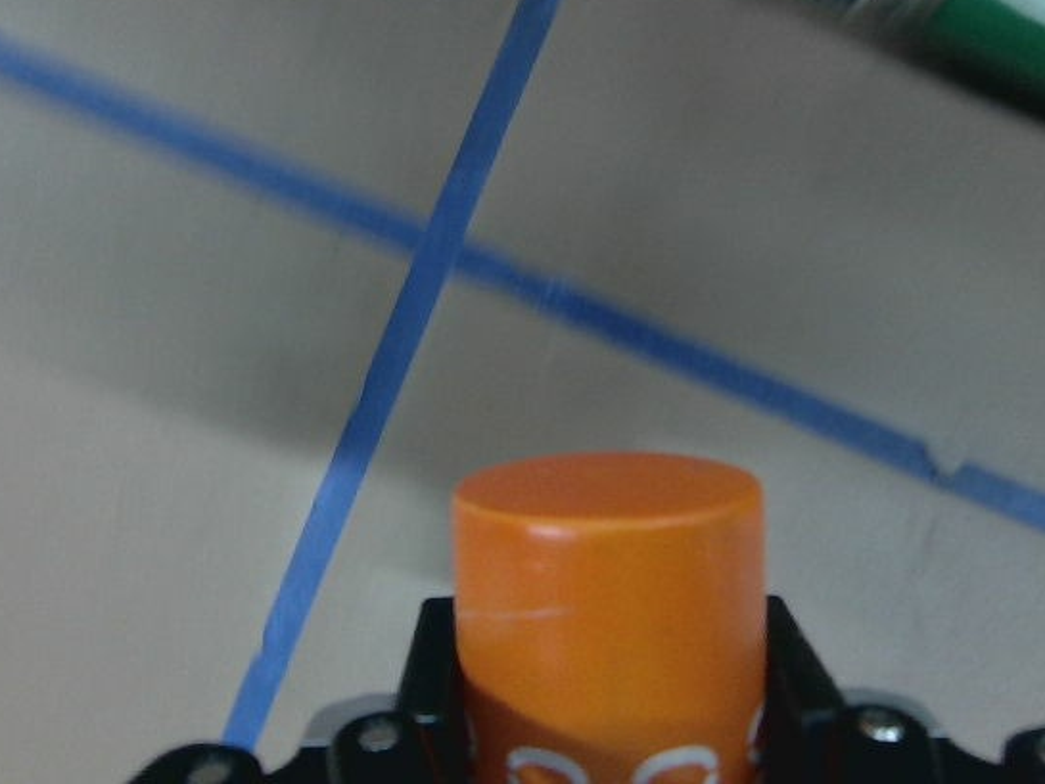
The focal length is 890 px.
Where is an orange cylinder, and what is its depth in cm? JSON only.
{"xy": [608, 577], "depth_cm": 11.3}
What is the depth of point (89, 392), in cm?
24.3
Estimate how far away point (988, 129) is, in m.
0.241
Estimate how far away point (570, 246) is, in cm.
24.3
